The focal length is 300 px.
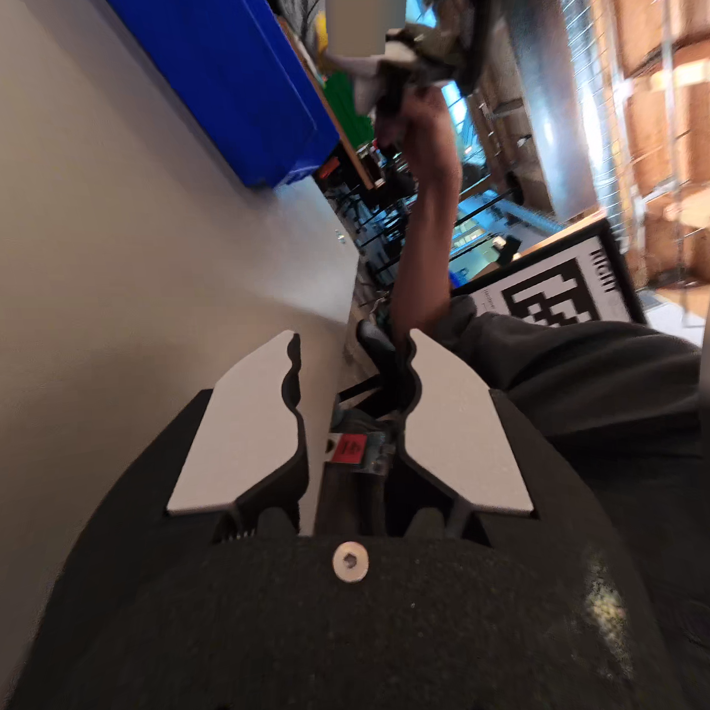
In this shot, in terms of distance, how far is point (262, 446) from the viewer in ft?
0.241

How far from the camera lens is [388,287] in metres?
4.140

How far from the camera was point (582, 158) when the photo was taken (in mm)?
3484

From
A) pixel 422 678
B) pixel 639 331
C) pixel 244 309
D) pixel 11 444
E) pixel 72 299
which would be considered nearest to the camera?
pixel 422 678

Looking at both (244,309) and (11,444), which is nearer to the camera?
(11,444)

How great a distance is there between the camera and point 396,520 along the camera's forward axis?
0.279 m

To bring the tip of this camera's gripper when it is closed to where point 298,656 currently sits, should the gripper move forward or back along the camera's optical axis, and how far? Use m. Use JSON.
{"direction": "back", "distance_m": 0.103}

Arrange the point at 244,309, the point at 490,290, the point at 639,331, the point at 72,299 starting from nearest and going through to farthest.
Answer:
the point at 72,299
the point at 244,309
the point at 639,331
the point at 490,290

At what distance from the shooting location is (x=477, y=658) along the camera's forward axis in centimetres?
4.0

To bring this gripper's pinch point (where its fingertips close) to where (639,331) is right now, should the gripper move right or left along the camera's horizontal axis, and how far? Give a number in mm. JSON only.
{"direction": "right", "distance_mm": 315}

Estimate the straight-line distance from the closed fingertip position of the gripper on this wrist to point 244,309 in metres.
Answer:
0.133

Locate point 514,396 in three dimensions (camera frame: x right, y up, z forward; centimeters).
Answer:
(18.4, -4.7, 34.3)

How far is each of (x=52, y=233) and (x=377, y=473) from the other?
0.860ft

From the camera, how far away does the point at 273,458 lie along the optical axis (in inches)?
2.78

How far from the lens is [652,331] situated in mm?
327

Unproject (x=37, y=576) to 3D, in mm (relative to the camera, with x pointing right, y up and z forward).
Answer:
(-99, -69, 93)

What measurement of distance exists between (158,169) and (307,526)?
0.280m

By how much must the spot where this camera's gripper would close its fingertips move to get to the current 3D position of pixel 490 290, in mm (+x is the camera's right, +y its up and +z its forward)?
(305, 135, 524)

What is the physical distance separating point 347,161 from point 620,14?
11.288 ft

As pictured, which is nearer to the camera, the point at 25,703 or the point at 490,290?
the point at 25,703

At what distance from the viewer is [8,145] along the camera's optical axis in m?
0.140

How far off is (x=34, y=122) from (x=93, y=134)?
0.109 ft

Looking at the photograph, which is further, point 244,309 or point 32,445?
point 244,309

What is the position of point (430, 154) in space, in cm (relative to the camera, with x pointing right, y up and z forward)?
(9.3, 24.7, 36.6)

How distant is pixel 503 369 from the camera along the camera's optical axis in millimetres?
368

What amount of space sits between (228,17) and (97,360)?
31.5 centimetres

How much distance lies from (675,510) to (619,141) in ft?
13.874
